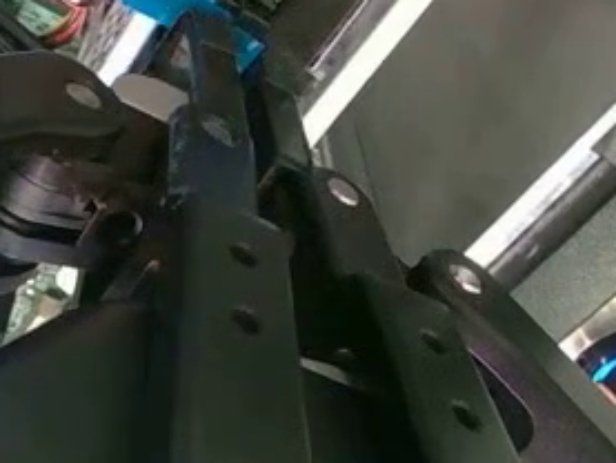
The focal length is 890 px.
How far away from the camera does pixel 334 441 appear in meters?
0.088

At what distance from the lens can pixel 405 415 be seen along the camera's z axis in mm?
87

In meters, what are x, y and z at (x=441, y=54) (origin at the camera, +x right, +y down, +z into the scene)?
(0.040, -0.053, 0.271)

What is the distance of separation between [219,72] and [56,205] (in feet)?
0.123

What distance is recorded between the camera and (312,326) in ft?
0.373

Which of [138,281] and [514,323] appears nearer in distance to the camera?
[138,281]

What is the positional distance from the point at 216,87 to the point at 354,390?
5.1 cm

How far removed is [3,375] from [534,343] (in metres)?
0.070

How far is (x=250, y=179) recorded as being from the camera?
0.363 feet

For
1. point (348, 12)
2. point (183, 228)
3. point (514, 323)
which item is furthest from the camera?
point (348, 12)

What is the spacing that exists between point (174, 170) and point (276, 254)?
1.8 centimetres

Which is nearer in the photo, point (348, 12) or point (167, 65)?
point (167, 65)

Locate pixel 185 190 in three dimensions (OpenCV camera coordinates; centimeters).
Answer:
(-1.4, -0.5, 10.0)

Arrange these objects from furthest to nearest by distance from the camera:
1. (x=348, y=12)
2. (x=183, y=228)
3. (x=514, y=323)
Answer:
1. (x=348, y=12)
2. (x=514, y=323)
3. (x=183, y=228)

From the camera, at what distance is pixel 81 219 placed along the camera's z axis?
108 millimetres

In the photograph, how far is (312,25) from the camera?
0.538ft

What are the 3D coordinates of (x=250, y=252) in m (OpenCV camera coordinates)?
(-0.006, 0.002, 0.092)

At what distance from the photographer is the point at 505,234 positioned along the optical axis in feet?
0.591

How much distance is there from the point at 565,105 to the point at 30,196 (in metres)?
0.119

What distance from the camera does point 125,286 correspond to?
9.7 cm

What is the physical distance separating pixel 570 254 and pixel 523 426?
70 millimetres

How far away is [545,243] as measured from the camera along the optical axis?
0.177 meters
